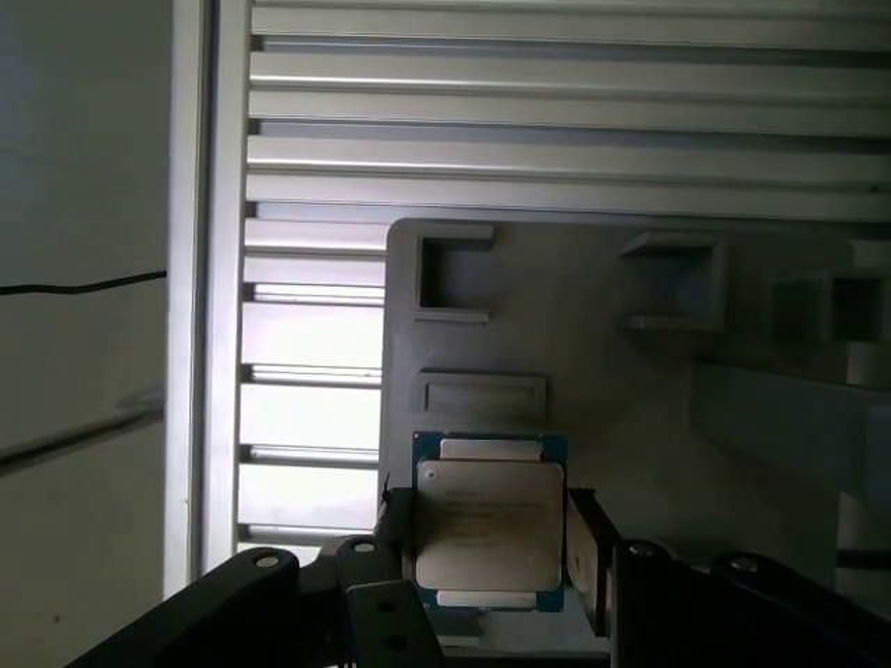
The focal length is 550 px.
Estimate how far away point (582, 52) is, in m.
0.26
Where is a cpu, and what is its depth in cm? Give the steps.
Position in the image: (490, 535)
Edge pixels: (486, 608), (489, 435)
Size in the image = √((489 - 486)² + (608 - 435)²) = 173 px
Physical size ≈ 4.9 cm
Depth = focal length × physical size / size in the image = 550 × 4.9 / 173 = 15.6 cm
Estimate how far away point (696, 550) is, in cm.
25.9
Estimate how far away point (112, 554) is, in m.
1.12
